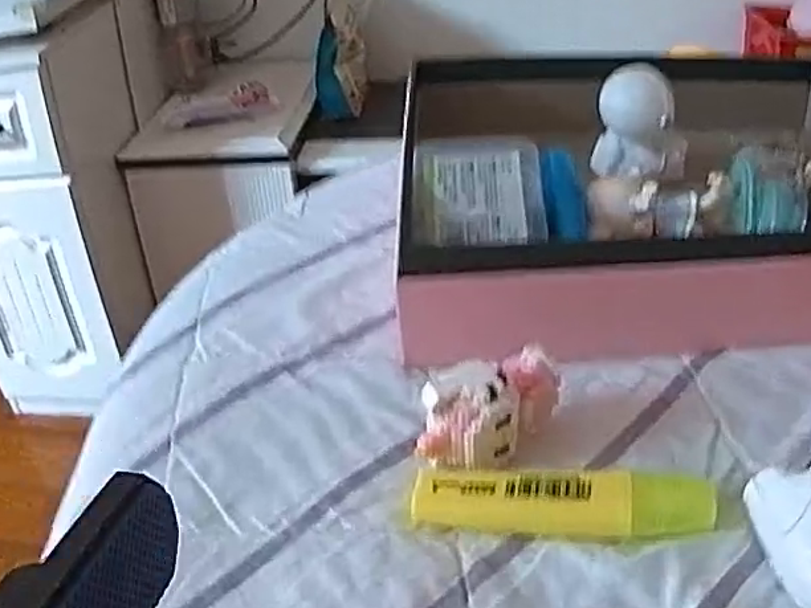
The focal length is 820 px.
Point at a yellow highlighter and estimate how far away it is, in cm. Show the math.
Location: (618, 505)
Endpoints: (410, 503), (716, 506)
Span in pixels = sqrt((716 - 410)^2 + (506 - 503)^2) = 306 px
Real span: about 10.2 cm
Depth = focal length * real span / span in pixels = 820 * 10.2 / 306 = 27.3 cm
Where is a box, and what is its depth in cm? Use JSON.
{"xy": [758, 289], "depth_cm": 33.3}
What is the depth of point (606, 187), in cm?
38.8
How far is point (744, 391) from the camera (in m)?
0.323
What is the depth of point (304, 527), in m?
0.259
